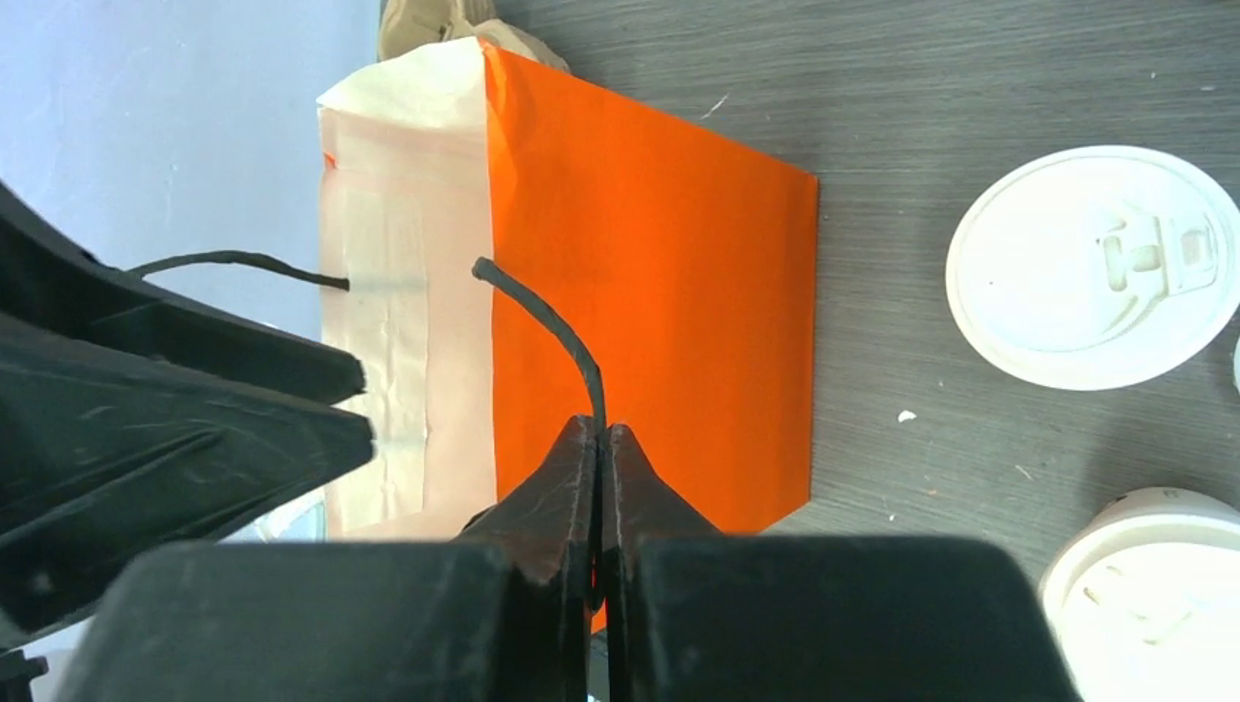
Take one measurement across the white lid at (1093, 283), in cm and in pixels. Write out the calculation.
True span ≈ 8.6 cm
Endpoints: (1093, 146), (1093, 388)
Span in pixels = 388 - 146 = 242 px
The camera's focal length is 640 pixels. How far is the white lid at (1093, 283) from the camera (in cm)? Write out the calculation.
Distance = focal length * true span / span in pixels = 640 * 8.6 / 242 = 22.7 cm
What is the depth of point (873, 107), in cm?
37.6
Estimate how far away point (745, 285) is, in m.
0.327
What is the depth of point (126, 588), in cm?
3.3
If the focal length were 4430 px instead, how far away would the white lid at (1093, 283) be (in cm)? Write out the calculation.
Distance = focal length * true span / span in pixels = 4430 * 8.6 / 242 = 157.4 cm
